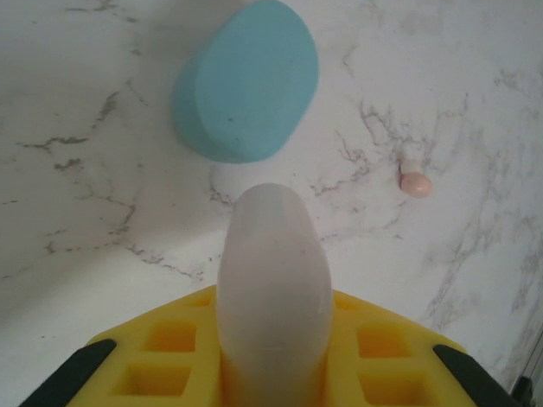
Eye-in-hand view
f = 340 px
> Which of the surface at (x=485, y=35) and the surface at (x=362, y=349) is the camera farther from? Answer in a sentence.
Of the surface at (x=485, y=35) and the surface at (x=362, y=349), the camera is farther from the surface at (x=485, y=35).
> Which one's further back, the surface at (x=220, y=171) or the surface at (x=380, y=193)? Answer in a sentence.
Between the surface at (x=220, y=171) and the surface at (x=380, y=193), the object deeper in the scene is the surface at (x=380, y=193).
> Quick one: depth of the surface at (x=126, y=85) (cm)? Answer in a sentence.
The scene depth at the surface at (x=126, y=85) is 10.8 centimetres.
